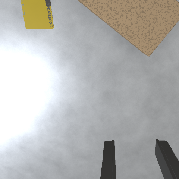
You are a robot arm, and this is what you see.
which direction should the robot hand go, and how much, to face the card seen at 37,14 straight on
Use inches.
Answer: Move 6 in left and 4 in up.
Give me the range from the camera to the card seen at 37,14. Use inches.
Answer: I'd say 12 in.
